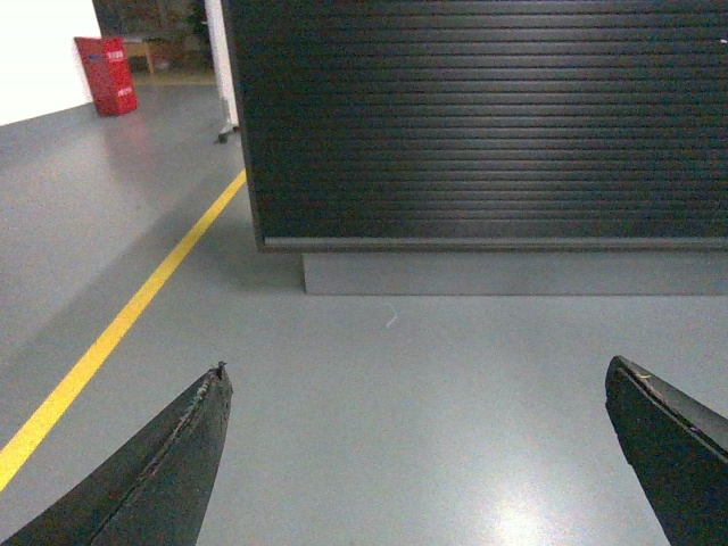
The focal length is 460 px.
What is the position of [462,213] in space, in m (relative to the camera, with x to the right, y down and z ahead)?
(0.191, -0.151, 0.999)

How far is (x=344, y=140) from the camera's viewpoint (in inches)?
36.43

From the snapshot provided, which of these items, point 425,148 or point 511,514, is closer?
point 511,514

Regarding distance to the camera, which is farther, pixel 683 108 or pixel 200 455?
pixel 683 108

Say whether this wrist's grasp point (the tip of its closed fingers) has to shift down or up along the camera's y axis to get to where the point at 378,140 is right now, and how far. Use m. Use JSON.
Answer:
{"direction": "up", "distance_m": 0.310}

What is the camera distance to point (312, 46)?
840 millimetres

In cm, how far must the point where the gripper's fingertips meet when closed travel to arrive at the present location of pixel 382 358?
87.5

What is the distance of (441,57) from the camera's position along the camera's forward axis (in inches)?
33.47

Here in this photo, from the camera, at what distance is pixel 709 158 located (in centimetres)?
93.7

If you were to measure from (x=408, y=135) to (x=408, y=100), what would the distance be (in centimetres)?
6.7

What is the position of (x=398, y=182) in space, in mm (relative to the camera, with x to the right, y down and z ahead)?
(50, -211, 967)

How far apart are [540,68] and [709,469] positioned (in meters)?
0.937

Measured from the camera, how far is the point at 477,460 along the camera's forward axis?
75.2 centimetres

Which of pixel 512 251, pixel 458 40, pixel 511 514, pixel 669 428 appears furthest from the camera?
pixel 512 251

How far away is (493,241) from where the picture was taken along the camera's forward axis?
3.378 ft

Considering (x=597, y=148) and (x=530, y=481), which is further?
(x=597, y=148)

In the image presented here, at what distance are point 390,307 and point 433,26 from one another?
610 mm

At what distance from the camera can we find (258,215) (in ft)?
3.321

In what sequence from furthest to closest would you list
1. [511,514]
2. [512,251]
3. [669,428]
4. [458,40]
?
[512,251] → [458,40] → [511,514] → [669,428]

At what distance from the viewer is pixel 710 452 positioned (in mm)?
71

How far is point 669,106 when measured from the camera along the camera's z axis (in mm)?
890

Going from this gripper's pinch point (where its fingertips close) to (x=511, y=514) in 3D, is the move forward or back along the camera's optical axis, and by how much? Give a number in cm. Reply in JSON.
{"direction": "forward", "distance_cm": 57.4}

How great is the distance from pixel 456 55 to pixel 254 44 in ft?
1.232

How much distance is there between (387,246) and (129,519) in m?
0.976

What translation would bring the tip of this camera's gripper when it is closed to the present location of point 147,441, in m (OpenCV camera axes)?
(-0.047, 0.004, -0.024)

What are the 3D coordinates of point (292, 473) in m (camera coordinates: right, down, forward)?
(-0.132, 0.309, 0.732)

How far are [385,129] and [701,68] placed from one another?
1.982 ft
